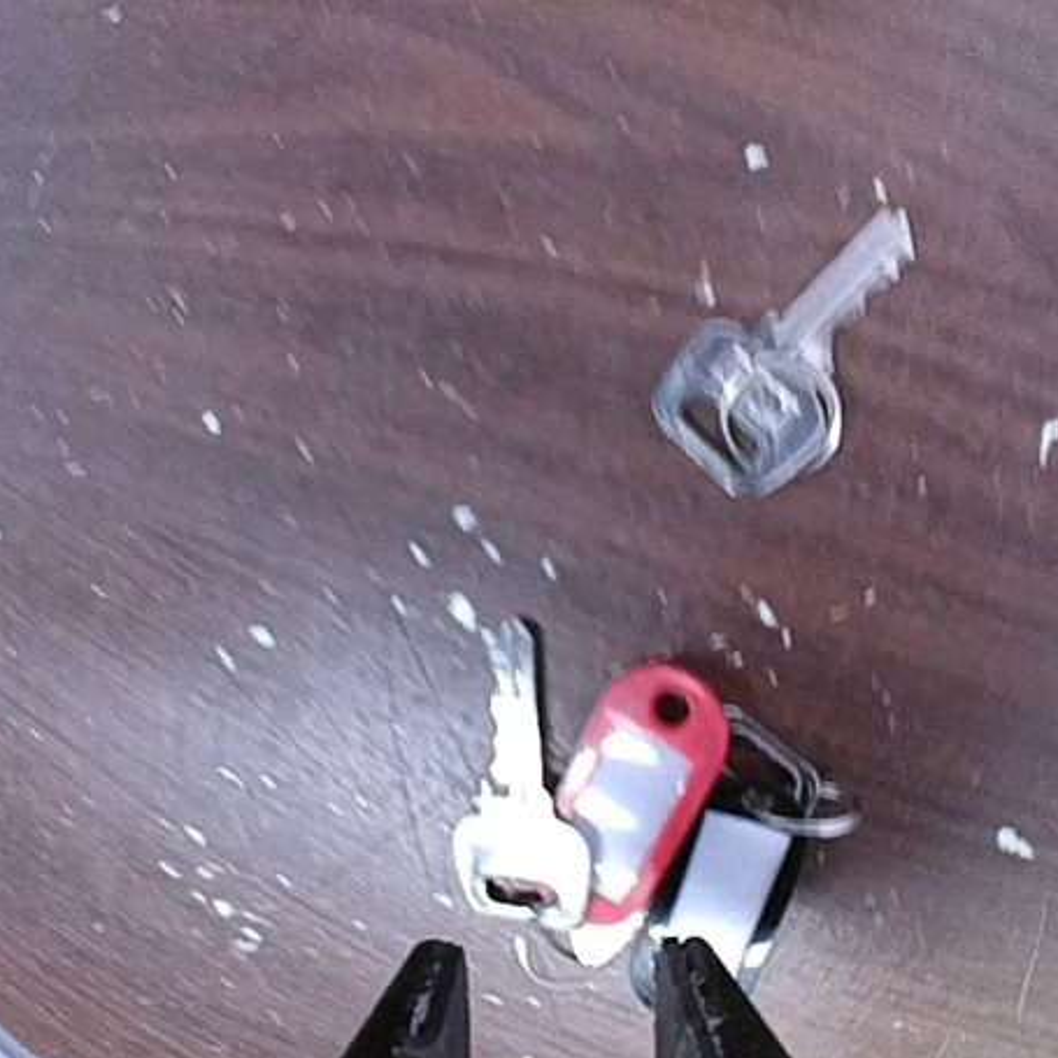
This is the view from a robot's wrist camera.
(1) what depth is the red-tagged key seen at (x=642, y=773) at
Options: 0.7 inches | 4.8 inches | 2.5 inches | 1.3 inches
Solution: 4.8 inches
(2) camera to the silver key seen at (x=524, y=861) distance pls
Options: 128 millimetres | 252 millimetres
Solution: 128 millimetres
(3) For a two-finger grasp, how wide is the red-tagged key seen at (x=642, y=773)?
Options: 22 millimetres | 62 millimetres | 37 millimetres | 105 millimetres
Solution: 22 millimetres
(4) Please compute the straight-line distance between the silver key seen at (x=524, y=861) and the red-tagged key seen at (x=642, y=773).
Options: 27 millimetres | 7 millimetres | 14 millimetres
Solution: 27 millimetres
